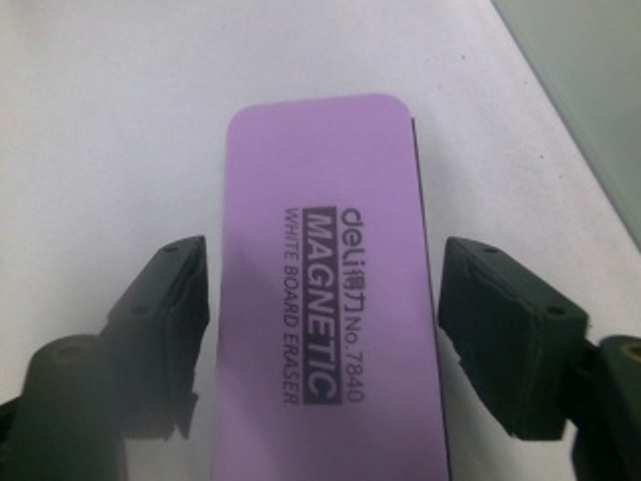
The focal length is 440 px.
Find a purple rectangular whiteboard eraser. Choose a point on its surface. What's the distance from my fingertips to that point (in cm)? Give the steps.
Where the fingertips would meet: at (320, 265), depth ≈ 11.2 cm
Purple rectangular whiteboard eraser: at (329, 401), depth ≈ 7.9 cm
Ahead = object depth - fingertip depth = 7.9 - 11.2 = -3.3 cm
Right of the fingertips ≈ -0.1 cm
Down from the fingertips ≈ 2.3 cm
Total distance = √(ahead² + right² + down²) = √((-3.3)² + (-0.1)² + 2.3²) = 4.0 cm
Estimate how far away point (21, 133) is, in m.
0.17
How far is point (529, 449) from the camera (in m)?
0.10
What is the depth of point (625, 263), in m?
0.12
